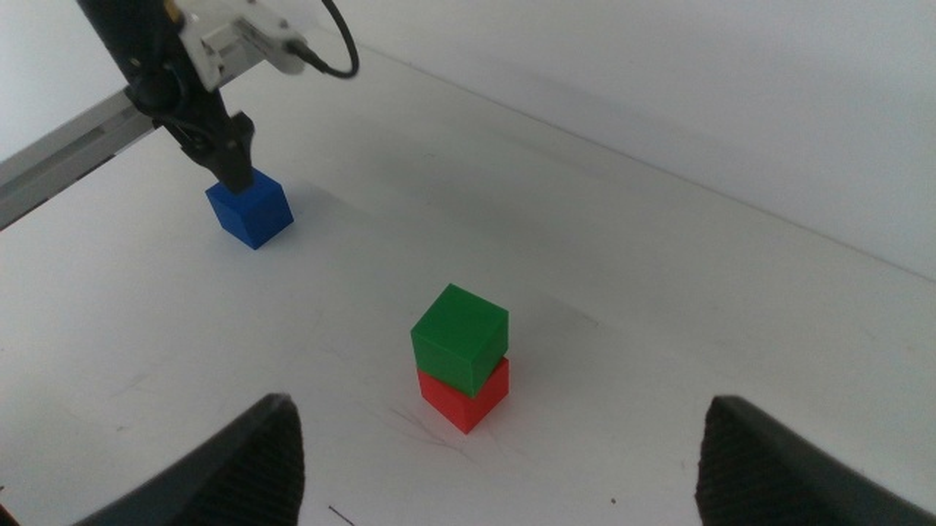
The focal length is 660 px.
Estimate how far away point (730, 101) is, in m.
0.60
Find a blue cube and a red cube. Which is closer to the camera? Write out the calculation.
Blue cube: at (252, 212), depth: about 60.7 cm
Red cube: at (459, 408), depth: about 49.2 cm
Compare the depths: 49.2 < 60.7
Closer to the camera: red cube
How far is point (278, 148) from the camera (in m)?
0.74
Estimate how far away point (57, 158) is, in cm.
77.7
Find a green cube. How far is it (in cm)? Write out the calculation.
Pixel: (459, 330)
Edge pixels: (438, 379), (481, 298)
Size in the image = sqrt((481 - 438)^2 + (379 - 298)^2) = 92 px
True size: about 6.9 cm
Depth = focal length * true size / size in the image = 660 * 6.9 / 92 = 49.5 cm
